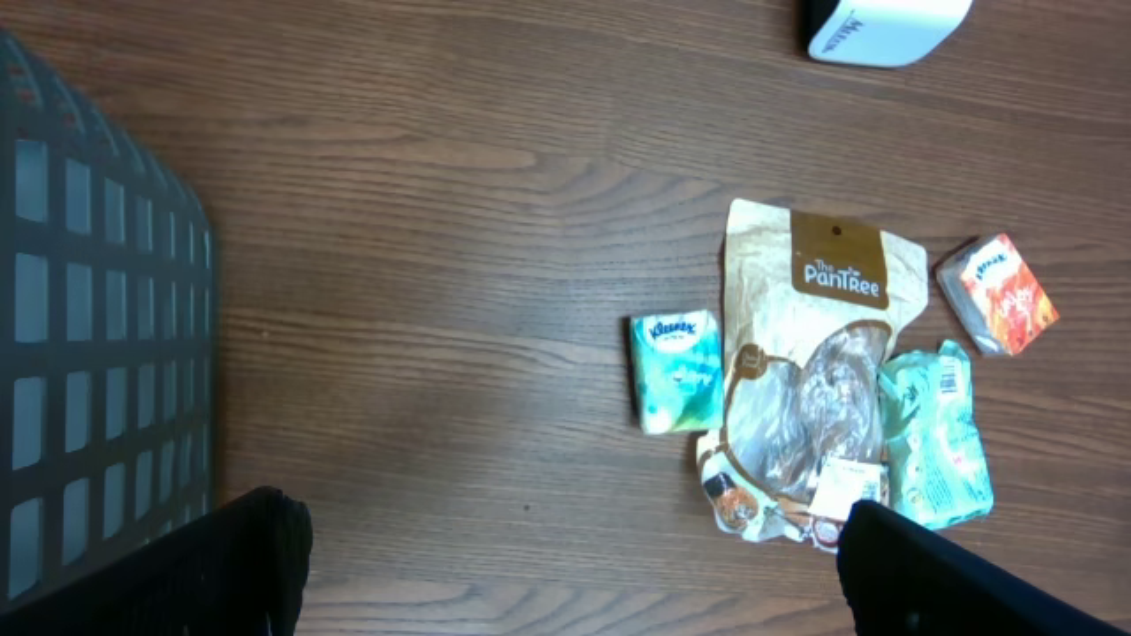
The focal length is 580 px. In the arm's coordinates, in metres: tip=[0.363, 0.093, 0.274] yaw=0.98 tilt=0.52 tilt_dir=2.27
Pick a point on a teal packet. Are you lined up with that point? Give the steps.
Teal packet: pixel (937, 458)
Going straight down, the gripper lands at: (499, 390)
Error right in the image ≈ 0.299 m
Error up in the image ≈ -0.046 m
Image right, in the arm's axes = (cos(yaw), sin(yaw)) = (cos(0.98), sin(0.98)) = (0.557, 0.830)
Image up, in the arm's axes = (-sin(yaw), cos(yaw)) = (-0.830, 0.557)
Move = error right · image right + error up · image up = 0.299 · (0.557, 0.830) + (-0.046) · (-0.830, 0.557) = (0.205, 0.223) m
New position = tip + move = (0.363, 0.093) + (0.205, 0.223) = (0.568, 0.316) m
Distance to move = √(0.205² + 0.223²) = 0.303 m
Lined up (within 0.02 m)? 0.303 ≥ 0.02, so no
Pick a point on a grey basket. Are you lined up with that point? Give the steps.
Grey basket: pixel (108, 290)
Going straight down, the gripper lands at: (499, 390)
Error right in the image ≈ -0.145 m
Error up in the image ≈ 0.047 m
Image right, in the arm's axes = (cos(yaw), sin(yaw)) = (cos(0.98), sin(0.98)) = (0.557, 0.830)
Image up, in the arm's axes = (-sin(yaw), cos(yaw)) = (-0.830, 0.557)
Move = error right · image right + error up · image up = -0.145 · (0.557, 0.830) + 0.047 · (-0.830, 0.557) = (-0.120, -0.094) m
New position = tip + move = (0.363, 0.093) + (-0.120, -0.094) = (0.243, -0.001) m
Distance to move = √((-0.120)² + (-0.094)²) = 0.152 m
Lined up (within 0.02 m)? 0.152 ≥ 0.02, so no
